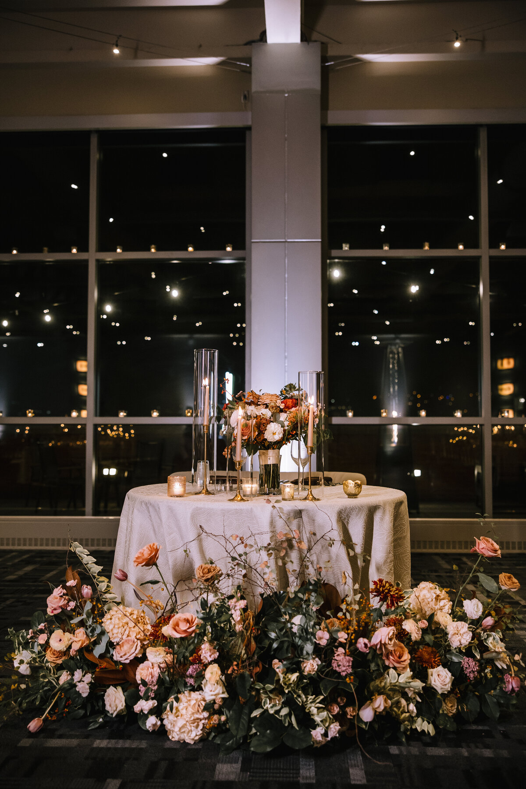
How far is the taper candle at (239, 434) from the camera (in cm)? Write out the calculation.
Edge pixels: (240, 407), (238, 462)
Physical size ~ 21.4 cm
Size in the image = sqrt((240 - 238)**2 + (462 - 407)**2) = 55 px
Focal length ~ 540 px
Depth = focal length * physical size / size in the image = 540 * 21.4 / 55 = 210.1 cm
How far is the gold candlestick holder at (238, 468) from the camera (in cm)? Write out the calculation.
Edge pixels: (241, 457), (241, 501)
Physical size ~ 17.1 cm
Size in the image = 501 - 457 = 44 px
Depth = focal length * physical size / size in the image = 540 * 17.1 / 44 = 209.9 cm
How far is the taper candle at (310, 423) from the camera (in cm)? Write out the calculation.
Edge pixels: (310, 404), (309, 446)
Physical size ~ 16.3 cm
Size in the image = sqrt((310 - 309)**2 + (446 - 404)**2) = 42 px
Depth = focal length * physical size / size in the image = 540 * 16.3 / 42 = 209.6 cm
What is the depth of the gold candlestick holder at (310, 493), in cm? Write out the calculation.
Edge pixels: (311, 445), (307, 500)
Physical size ~ 21.3 cm
Size in the image = sqrt((311 - 307)**2 + (500 - 445)**2) = 55 px
Depth = focal length * physical size / size in the image = 540 * 21.3 / 55 = 209.1 cm
